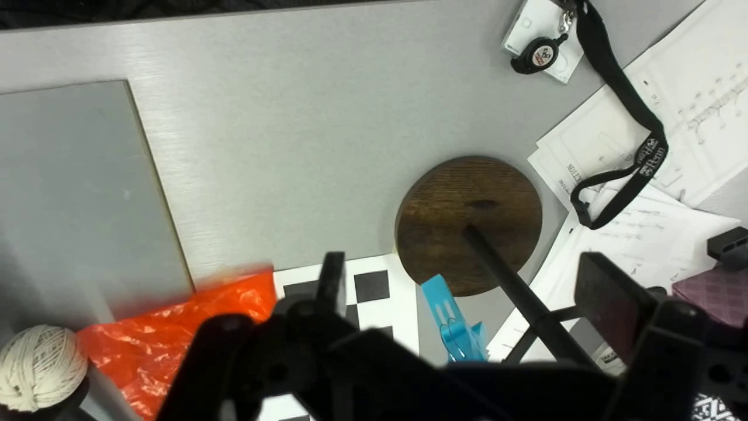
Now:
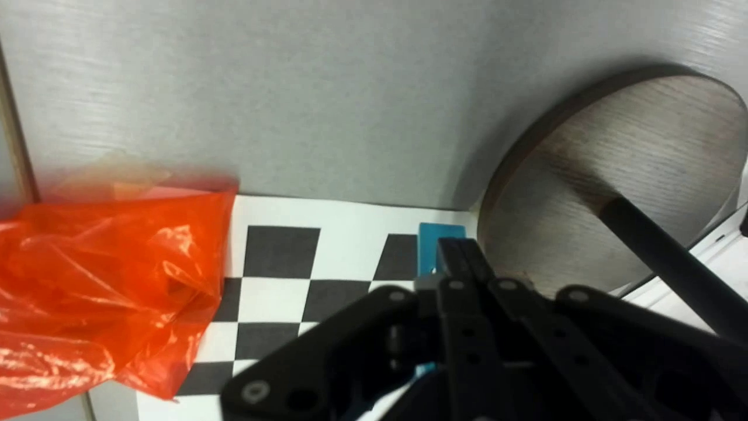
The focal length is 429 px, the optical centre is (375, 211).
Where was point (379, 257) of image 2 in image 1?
[354, 289]
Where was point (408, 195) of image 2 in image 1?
[354, 252]
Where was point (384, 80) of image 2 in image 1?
[319, 205]
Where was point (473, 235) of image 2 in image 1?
[399, 264]
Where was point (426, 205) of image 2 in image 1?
[366, 255]
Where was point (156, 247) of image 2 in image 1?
[243, 303]
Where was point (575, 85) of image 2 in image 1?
[412, 181]
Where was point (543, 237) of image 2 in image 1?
[436, 257]
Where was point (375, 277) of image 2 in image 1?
[358, 301]
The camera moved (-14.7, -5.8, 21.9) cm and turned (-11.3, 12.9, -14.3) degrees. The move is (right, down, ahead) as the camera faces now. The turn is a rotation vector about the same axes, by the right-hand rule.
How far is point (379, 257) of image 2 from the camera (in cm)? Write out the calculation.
Match in image 1: (354, 289)
Lens distortion: small
Corrected for the turn = (354, 289) rotated by (11.3, -12.9, 14.3) degrees = (247, 185)
Disparity in x = 247 - 379 = -132 px
Pixels from centre = 247 - 375 = -128 px
Depth = (focal length × move right - pixels from centre × move ahead) / disparity = (429 × (-14.7) - (-128) × 21.9) / (-132) = (-6306.3 - (-2803.2)) / (-132) = -3503.1 / (-132) = 26.5 cm
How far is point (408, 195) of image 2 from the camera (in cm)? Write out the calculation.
Match in image 1: (354, 252)
Lens distortion: small
Corrected for the turn = (354, 252) rotated by (11.3, -12.9, 14.3) degrees = (256, 148)
Disparity in x = 256 - 408 = -152 px
Pixels from centre = 256 - 375 = -119 px
Depth = (focal length × move right - pixels from centre × move ahead) / disparity = (429 × (-14.7) - (-119) × 21.9) / (-152) = (-6306.3 - (-2606.1)) / (-152) = -3700.2 / (-152) = 24.3 cm
